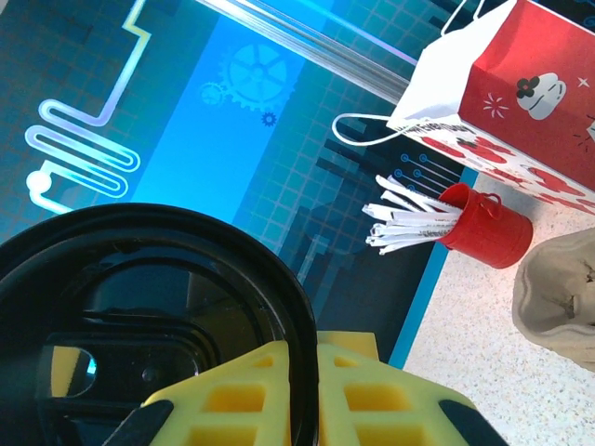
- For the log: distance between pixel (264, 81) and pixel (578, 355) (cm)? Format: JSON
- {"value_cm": 66.9}
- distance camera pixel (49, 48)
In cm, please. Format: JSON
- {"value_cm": 67.2}
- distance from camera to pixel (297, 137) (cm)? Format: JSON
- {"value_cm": 74.8}
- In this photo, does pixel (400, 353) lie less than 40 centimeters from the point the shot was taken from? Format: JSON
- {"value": false}
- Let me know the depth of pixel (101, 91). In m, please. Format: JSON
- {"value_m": 0.687}
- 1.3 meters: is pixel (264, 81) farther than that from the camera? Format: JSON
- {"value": false}
